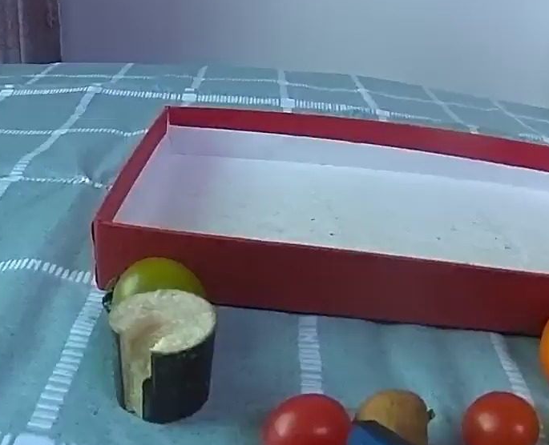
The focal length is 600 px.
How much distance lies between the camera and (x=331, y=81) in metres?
0.680

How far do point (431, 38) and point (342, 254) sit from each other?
1.030m

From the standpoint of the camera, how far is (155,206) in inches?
13.10

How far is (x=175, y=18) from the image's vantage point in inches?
49.27

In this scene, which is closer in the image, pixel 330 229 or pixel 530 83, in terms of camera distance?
pixel 330 229

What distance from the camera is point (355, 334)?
0.805ft

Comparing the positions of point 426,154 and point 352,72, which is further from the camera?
point 352,72

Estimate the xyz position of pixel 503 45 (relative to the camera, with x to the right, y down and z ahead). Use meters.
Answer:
(0.472, -0.357, 1.108)

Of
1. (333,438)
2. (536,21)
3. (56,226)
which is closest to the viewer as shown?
(333,438)

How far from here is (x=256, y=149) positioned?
1.342 feet

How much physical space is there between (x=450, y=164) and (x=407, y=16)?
2.714ft

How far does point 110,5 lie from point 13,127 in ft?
3.080

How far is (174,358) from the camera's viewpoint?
177mm

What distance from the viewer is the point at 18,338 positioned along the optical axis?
215 millimetres

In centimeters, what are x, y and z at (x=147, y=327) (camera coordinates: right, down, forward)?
(-4.0, 3.3, 18.4)

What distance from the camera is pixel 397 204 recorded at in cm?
36.5

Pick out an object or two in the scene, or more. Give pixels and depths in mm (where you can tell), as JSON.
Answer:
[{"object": "dark-skinned stub", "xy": [165, 353], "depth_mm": 176}, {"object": "red box", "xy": [401, 285], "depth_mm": 242}, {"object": "brown fruit", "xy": [397, 414]}, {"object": "green tomato", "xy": [159, 281], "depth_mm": 215}]

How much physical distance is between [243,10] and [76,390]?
3.735 ft
